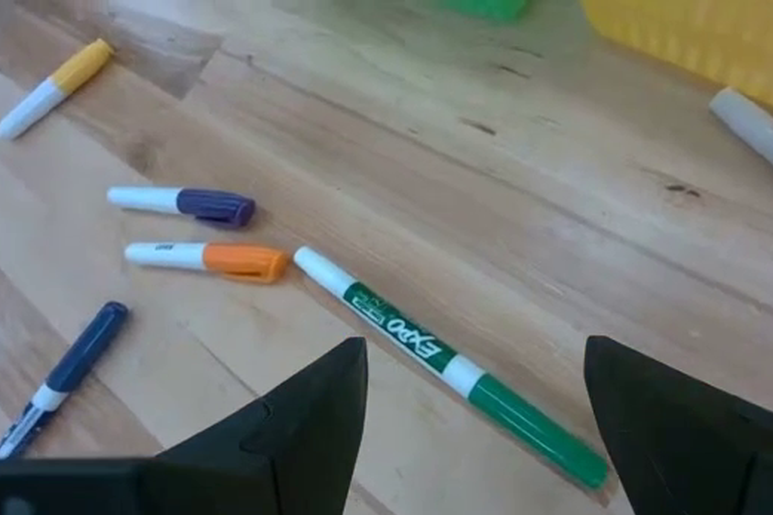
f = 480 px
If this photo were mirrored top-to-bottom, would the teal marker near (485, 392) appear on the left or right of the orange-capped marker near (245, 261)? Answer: Right.
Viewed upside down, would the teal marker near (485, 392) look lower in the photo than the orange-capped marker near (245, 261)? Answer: No.
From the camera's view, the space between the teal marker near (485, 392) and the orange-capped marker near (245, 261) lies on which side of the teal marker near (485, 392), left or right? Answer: Left.
